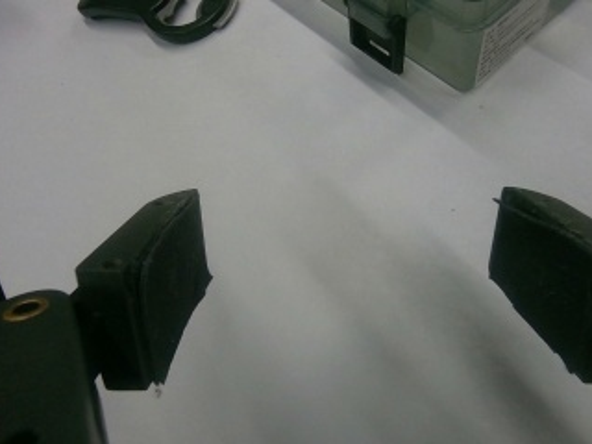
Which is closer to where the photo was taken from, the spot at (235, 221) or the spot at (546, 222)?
the spot at (546, 222)
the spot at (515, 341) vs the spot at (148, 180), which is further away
the spot at (148, 180)
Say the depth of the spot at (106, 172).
18.3 cm
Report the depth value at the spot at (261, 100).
17.3 cm
